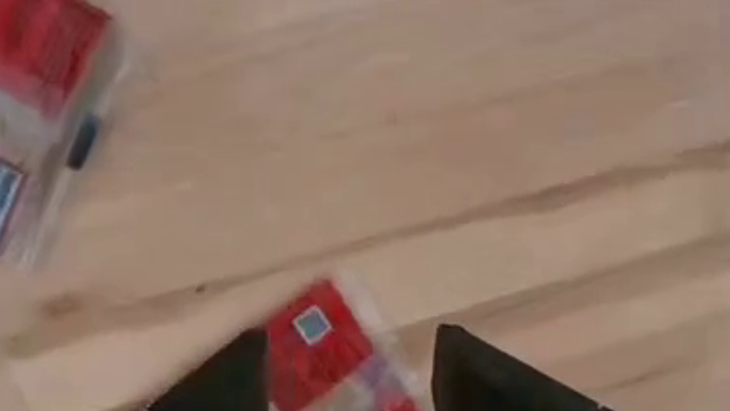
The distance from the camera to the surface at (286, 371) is 0.27 m.
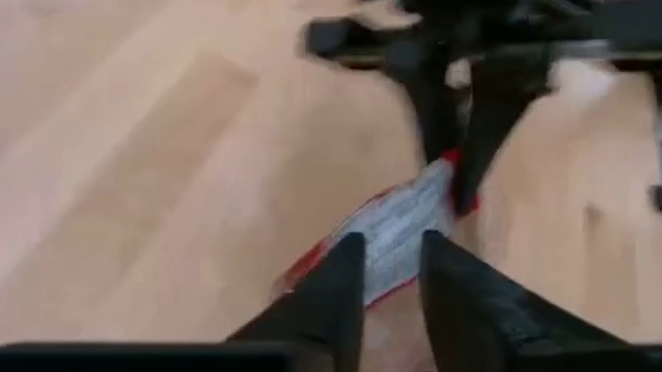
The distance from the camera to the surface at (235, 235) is 0.27 m.
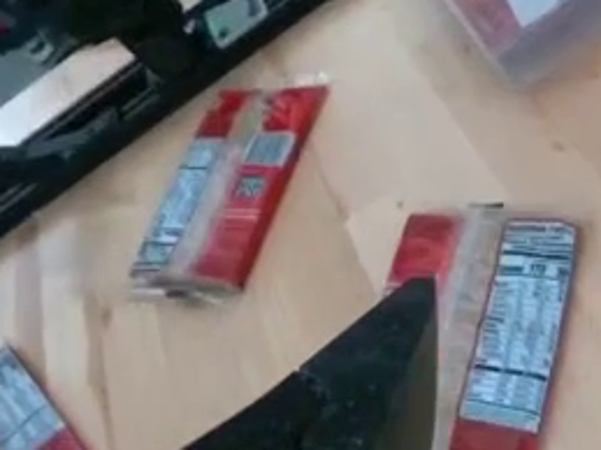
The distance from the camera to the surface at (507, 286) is 0.37 m.
